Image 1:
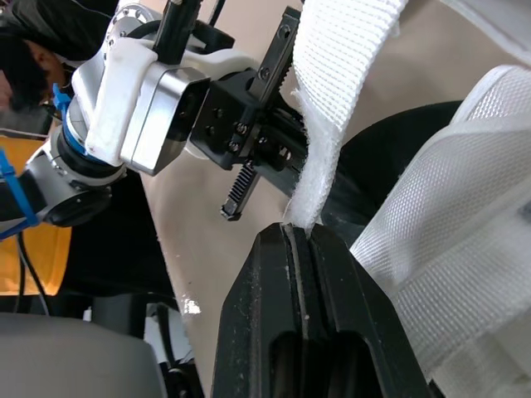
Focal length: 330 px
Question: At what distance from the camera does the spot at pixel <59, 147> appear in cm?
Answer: 26.6 cm

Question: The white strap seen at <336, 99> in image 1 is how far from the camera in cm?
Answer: 7.4 cm

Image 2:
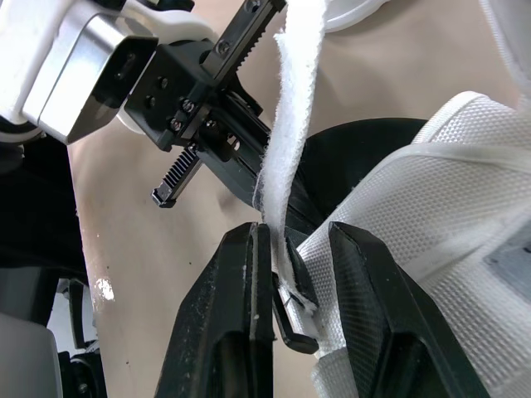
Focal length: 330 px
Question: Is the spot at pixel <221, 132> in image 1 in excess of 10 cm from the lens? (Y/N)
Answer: Y

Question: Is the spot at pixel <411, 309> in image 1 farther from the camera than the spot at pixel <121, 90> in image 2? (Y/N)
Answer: N

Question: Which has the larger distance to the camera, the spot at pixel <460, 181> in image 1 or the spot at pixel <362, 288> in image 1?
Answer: the spot at pixel <460, 181> in image 1

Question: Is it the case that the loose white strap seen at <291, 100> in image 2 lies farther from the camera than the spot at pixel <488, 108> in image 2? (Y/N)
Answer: N

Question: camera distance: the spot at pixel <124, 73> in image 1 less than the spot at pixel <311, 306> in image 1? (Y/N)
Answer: N

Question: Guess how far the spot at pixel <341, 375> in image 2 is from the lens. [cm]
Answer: 8.0 cm

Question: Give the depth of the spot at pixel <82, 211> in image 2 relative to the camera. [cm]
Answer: 29.8 cm

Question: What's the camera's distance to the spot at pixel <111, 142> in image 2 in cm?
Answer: 29.9 cm

